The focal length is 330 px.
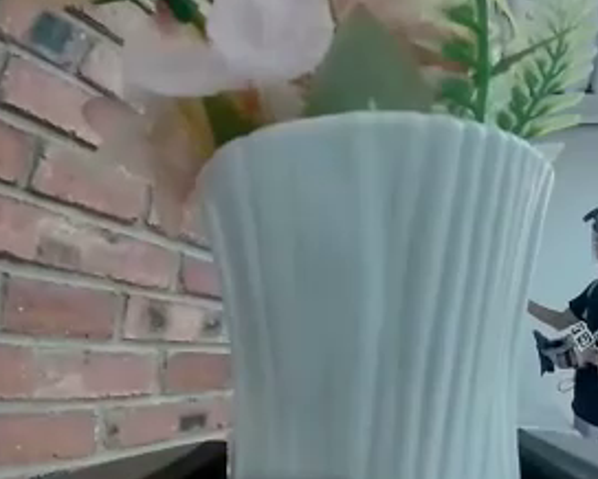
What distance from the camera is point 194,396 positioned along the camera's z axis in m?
0.384

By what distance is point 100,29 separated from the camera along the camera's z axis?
0.296m

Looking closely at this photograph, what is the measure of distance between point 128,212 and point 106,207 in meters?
0.024

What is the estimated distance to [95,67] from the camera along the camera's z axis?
0.297 meters

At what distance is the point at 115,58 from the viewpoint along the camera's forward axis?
0.313 m

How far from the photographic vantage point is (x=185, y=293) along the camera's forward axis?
387mm

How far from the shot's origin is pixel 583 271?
62.64 inches

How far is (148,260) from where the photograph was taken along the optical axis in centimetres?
35.0

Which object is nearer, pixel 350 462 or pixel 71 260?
pixel 350 462

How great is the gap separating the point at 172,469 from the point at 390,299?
61 millimetres

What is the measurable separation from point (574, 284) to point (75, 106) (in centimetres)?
234.0

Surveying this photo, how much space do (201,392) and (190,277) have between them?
5.67 inches

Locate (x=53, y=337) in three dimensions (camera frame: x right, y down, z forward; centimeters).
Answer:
(-22.3, 8.2, 26.6)

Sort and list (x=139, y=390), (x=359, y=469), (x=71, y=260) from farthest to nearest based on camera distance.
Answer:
(x=139, y=390) → (x=71, y=260) → (x=359, y=469)

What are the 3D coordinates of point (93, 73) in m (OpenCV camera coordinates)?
(-0.205, -0.163, 0.296)

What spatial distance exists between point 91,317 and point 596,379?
1450mm

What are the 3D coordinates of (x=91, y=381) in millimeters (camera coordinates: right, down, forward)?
(-205, 131, 288)

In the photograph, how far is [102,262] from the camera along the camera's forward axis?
0.309m

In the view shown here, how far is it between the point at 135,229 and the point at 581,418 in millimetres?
1515

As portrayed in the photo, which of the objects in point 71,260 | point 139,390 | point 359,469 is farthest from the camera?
point 139,390

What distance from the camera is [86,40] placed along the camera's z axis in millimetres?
286

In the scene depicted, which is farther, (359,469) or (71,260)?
(71,260)
